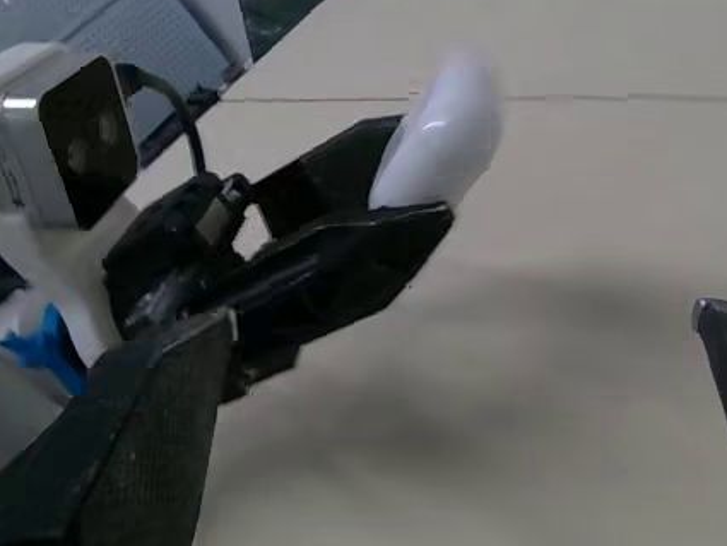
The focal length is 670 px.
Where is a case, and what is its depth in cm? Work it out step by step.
Location: (440, 134)
Edges: (403, 117), (486, 169)
Apparent size = sqrt((486 - 403)^2 + (169 - 117)^2) = 98 px
Physical size ≈ 2.6 cm
Distance from the camera = focal length * physical size / apparent size = 670 * 2.6 / 98 = 17.8 cm
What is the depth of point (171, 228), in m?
0.19
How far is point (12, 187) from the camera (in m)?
0.18
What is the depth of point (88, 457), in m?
0.06
